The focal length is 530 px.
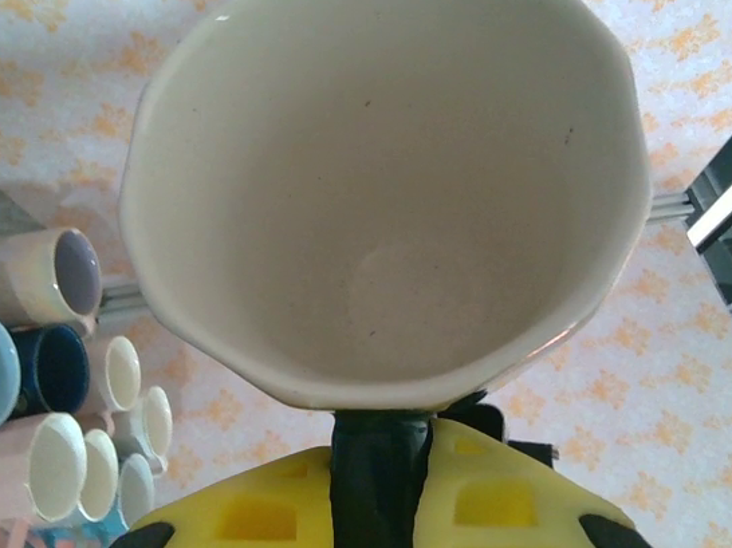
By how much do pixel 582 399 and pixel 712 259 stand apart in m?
2.741

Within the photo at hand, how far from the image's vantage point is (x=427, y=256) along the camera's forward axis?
0.139m

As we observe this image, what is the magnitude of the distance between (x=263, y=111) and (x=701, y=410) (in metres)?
0.827

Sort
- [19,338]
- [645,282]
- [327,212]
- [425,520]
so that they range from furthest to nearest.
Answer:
[645,282] → [19,338] → [327,212] → [425,520]

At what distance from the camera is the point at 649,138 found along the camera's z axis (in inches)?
27.77

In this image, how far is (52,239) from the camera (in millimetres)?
466

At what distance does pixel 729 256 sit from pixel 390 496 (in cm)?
350.7

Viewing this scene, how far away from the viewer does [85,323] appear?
53.0cm

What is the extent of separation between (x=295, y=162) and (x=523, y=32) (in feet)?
0.183

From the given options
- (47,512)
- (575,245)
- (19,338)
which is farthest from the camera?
(19,338)

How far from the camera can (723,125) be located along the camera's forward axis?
70.3cm

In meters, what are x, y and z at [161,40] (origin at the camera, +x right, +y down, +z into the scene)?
(-0.182, -0.208, 0.464)

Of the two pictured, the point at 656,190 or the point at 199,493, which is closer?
the point at 199,493

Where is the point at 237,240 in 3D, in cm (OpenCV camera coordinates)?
(-2.7, -0.7, 11.3)

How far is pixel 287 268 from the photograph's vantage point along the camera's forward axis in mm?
129

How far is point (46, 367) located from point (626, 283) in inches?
30.92

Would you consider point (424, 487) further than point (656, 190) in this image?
No

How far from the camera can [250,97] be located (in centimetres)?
10.8

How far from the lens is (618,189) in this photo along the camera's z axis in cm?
8.1

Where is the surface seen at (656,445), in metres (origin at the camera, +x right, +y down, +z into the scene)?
(0.400, 0.236, 0.723)

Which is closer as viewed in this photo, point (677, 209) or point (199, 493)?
point (199, 493)

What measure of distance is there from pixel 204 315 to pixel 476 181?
6.9 centimetres

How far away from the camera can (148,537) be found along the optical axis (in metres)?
0.062
